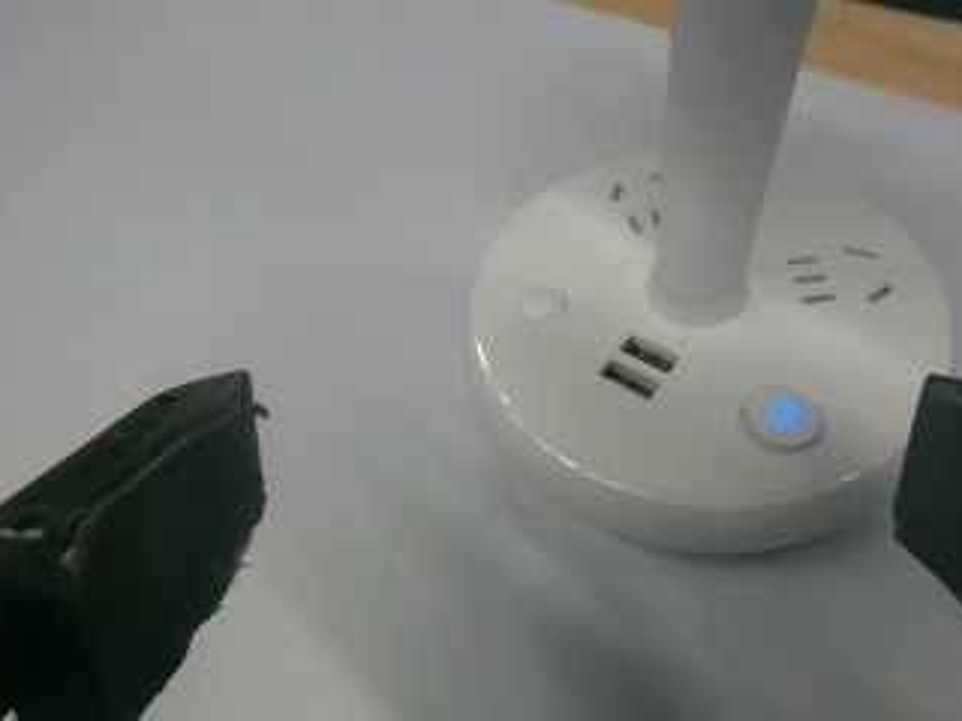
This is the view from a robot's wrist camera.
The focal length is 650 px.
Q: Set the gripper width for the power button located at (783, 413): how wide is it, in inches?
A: That'd be about 0.6 in.
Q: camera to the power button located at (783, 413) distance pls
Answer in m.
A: The camera is 0.139 m from the power button located at (783, 413).
